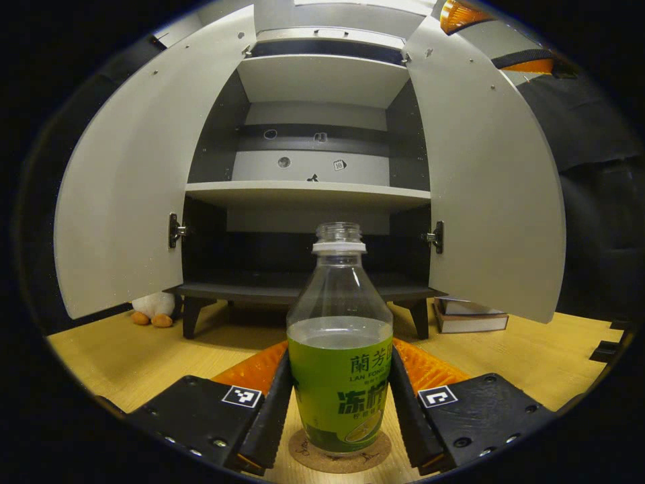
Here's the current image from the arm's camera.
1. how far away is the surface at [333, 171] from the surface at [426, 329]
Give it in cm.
51.9 cm.
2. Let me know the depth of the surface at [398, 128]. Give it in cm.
49.6 cm.
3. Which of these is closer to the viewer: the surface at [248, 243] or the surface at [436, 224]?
The surface at [436, 224].
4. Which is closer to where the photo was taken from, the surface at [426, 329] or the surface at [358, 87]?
The surface at [426, 329].
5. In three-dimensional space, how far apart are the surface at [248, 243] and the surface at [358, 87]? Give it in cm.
61.3 cm.
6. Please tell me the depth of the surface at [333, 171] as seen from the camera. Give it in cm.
59.1 cm.
